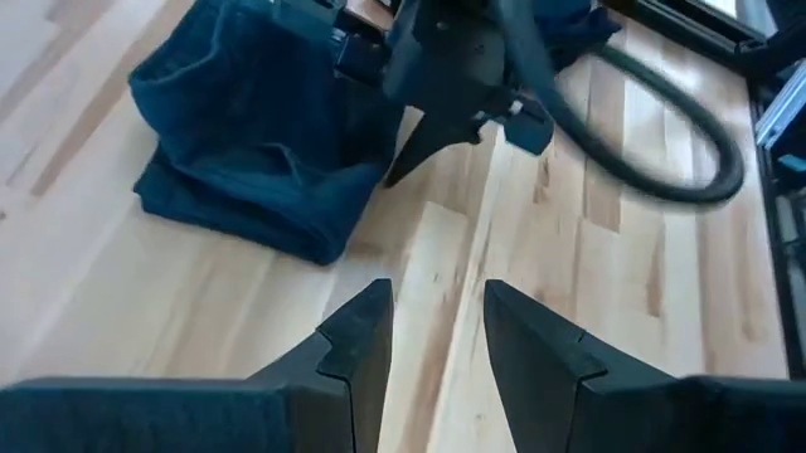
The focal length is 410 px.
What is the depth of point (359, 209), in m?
0.268
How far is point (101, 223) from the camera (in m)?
0.241
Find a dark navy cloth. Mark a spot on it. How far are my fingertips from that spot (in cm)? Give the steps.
Where the fingertips would meet: pixel (443, 301), depth ≈ 11.0 cm
Dark navy cloth: pixel (267, 167), depth ≈ 25.5 cm
Forward = object depth - fingertip depth = 25.5 - 11.0 = 14.5 cm
Right of the fingertips ≈ -9.7 cm
Down from the fingertips ≈ -5.8 cm
Distance = √(forward² + right² + down²) = √(14.5² + (-9.7)² + (-5.8)²) = 18.4 cm
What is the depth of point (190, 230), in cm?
25.4
